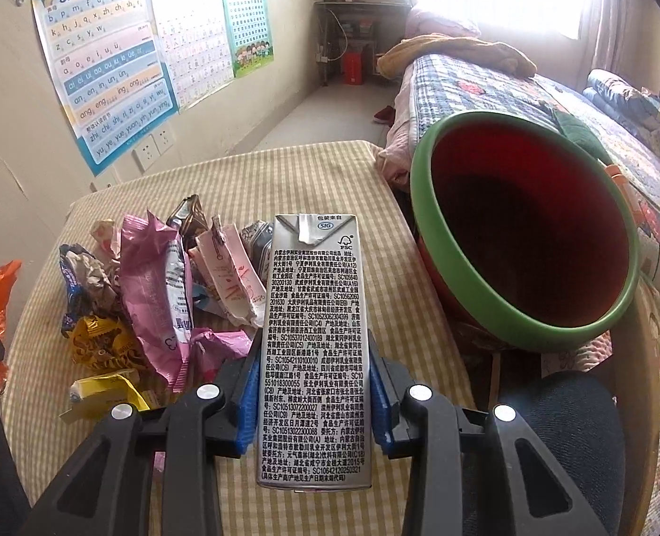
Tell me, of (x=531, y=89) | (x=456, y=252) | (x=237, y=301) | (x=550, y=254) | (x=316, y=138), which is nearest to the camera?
(x=456, y=252)

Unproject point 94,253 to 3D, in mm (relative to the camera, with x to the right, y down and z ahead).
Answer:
(-289, -18, 271)

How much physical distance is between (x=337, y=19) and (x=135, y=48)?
1908 millimetres

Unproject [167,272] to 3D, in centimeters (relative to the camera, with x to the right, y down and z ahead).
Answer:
(-11.9, 0.3, 19.0)

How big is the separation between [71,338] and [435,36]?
1585 mm

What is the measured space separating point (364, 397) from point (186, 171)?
17.45 inches

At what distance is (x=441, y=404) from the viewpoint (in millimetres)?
71

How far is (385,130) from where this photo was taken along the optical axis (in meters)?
1.428

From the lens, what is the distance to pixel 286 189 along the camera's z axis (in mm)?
357

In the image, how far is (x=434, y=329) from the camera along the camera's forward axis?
23.2 centimetres

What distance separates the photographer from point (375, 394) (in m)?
0.084

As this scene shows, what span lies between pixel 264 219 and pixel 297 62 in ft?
5.776

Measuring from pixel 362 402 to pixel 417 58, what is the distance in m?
1.403

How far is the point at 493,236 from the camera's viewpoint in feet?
1.163

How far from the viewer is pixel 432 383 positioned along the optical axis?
20.1 centimetres

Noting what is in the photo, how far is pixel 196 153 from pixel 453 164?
991 mm

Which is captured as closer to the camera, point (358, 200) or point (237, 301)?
point (237, 301)

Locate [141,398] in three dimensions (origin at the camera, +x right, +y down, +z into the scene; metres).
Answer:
(-0.129, 0.092, 0.155)

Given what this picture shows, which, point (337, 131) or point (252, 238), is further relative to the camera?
point (337, 131)

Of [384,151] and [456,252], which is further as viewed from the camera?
[384,151]

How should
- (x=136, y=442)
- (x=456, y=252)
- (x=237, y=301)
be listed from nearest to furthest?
(x=136, y=442)
(x=456, y=252)
(x=237, y=301)

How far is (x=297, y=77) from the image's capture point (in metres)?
1.601

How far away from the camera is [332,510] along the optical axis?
14.7 centimetres
